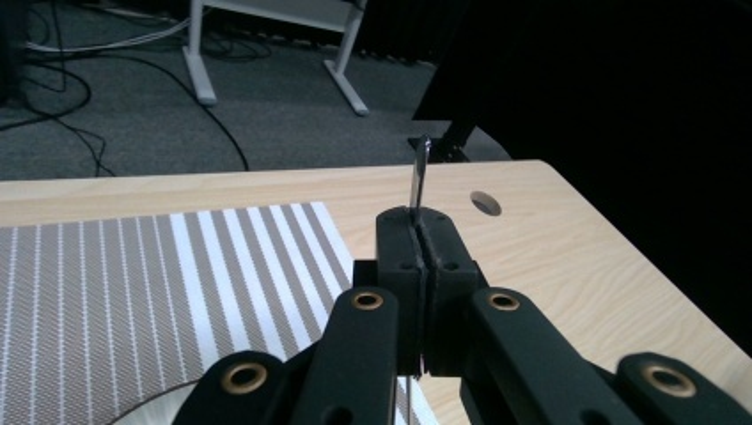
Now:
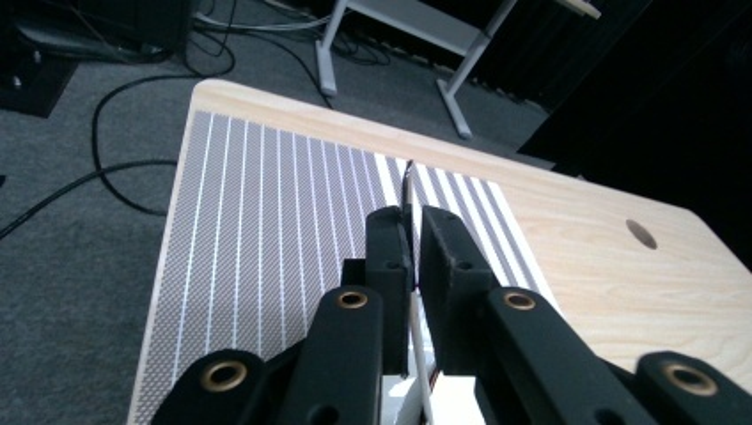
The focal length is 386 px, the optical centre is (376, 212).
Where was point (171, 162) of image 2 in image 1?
hidden
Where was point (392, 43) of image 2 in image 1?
[269, 32]
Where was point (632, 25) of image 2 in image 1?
out of view
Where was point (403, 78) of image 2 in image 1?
[288, 67]
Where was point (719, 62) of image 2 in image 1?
[564, 1]
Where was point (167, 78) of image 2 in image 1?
[8, 128]
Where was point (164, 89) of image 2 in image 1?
[6, 141]
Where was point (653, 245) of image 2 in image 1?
[498, 211]
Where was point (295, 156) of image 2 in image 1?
[66, 251]
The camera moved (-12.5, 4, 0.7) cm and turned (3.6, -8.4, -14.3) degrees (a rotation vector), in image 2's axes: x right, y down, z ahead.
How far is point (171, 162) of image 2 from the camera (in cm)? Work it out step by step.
In image 1: hidden, so can't triangulate
Estimated depth ≈ 107.7 cm
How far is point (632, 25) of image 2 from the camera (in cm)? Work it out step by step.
In image 1: out of view, so can't triangulate
Estimated depth ≈ 130.0 cm
